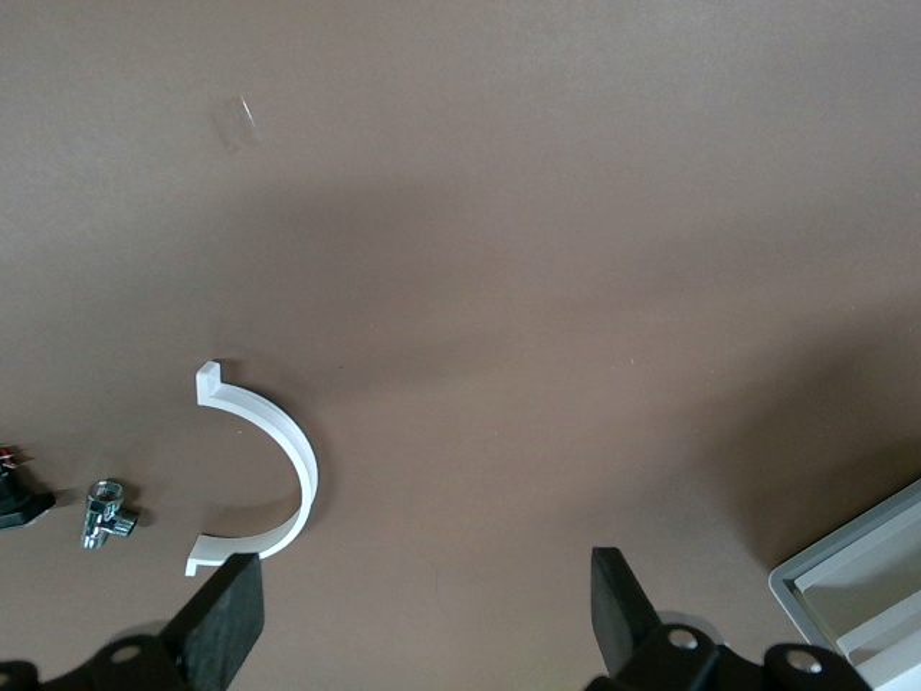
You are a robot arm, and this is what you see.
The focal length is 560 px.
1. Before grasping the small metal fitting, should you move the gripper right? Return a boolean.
False
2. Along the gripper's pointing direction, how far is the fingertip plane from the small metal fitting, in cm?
Looks like 27 cm.
